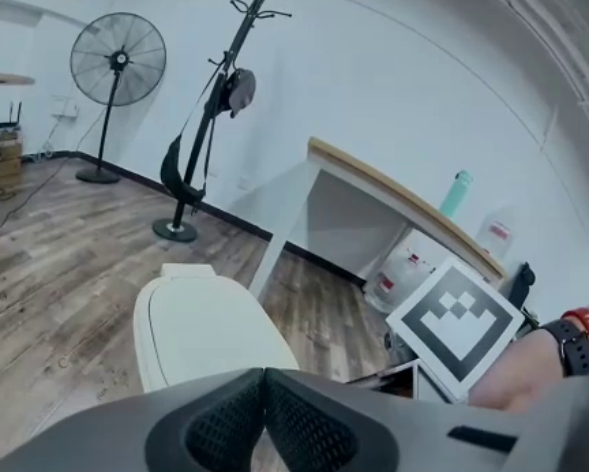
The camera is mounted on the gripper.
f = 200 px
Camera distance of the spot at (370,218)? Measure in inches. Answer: ~73.7 inches
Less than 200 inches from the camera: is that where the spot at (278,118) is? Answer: yes
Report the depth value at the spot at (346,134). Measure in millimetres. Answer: ~1689 millimetres
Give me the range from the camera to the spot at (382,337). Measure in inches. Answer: ~54.8 inches
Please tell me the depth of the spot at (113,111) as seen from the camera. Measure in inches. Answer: ~64.0 inches
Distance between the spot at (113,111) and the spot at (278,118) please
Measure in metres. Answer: ~1.823 metres
